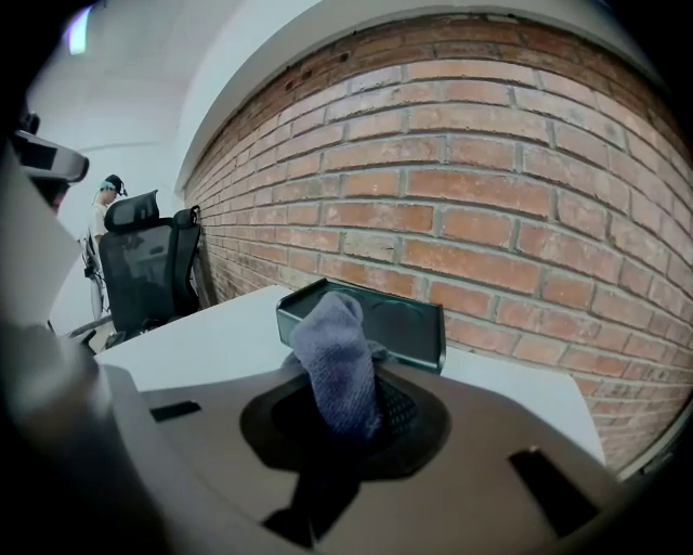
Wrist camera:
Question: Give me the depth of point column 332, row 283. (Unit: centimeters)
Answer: Point column 332, row 283 sits about 35.8cm away.

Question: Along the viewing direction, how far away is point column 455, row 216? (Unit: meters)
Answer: The depth is 0.219m.

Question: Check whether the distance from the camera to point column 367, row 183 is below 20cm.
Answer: no

